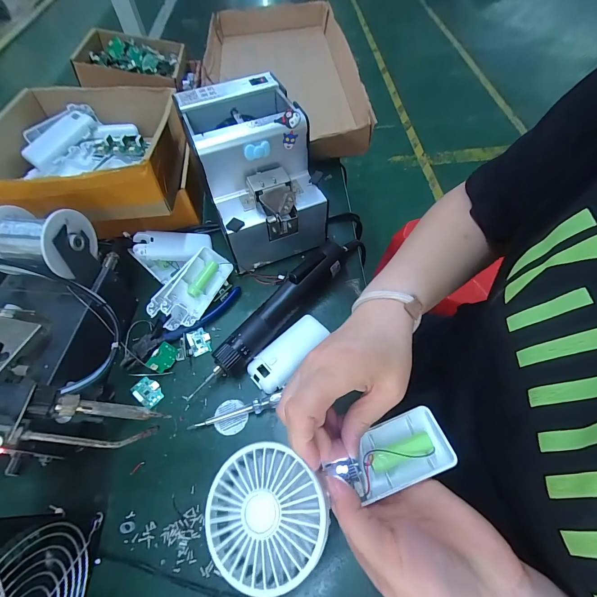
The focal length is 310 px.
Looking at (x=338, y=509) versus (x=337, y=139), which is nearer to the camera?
(x=338, y=509)

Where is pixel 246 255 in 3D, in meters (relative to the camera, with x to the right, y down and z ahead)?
(-0.063, -0.053, 0.379)

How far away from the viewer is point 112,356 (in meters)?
0.290

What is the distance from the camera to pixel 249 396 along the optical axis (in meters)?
0.325

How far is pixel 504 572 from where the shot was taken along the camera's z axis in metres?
0.177

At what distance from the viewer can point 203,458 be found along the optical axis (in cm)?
29.7

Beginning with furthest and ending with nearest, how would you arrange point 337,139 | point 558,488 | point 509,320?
point 337,139 > point 509,320 > point 558,488

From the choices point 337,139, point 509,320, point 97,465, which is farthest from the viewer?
point 337,139

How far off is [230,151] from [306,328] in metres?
0.208

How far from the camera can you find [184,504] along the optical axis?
278 mm

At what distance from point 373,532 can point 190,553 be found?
0.165 m

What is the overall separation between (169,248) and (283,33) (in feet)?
2.477

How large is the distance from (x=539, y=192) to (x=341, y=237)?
0.779ft

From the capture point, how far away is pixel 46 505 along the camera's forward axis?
0.278m

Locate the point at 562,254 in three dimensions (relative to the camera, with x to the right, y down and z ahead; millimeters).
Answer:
(174, -29, 206)

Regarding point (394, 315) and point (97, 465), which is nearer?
point (394, 315)

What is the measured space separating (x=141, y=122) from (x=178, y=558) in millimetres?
530

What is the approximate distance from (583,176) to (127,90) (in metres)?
0.520

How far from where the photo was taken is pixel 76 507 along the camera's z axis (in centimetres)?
27.8

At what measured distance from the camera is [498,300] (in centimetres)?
24.6

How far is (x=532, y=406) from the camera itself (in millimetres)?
203

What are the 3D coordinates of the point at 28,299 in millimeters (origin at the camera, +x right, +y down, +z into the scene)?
(-274, 1, 316)

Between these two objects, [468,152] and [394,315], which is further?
[468,152]
